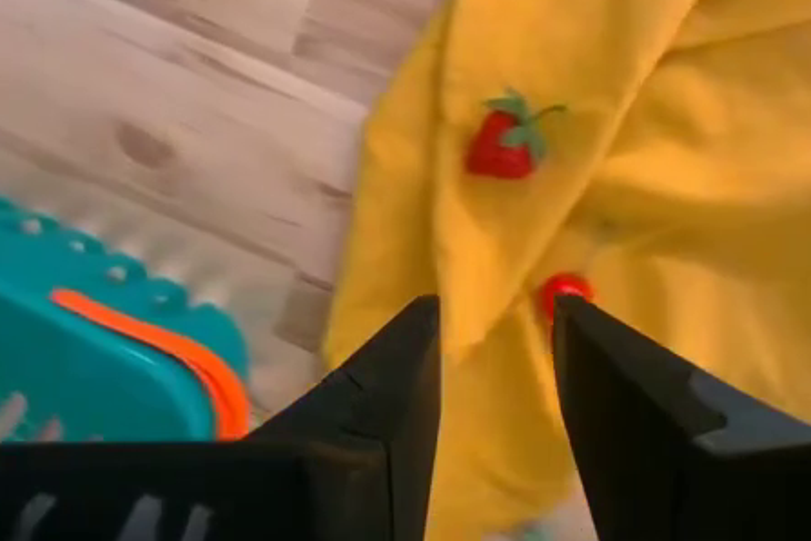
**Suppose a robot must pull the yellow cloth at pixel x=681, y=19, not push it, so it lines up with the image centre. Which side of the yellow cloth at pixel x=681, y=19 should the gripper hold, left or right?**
Left

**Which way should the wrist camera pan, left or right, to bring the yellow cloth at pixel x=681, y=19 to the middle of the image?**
Right

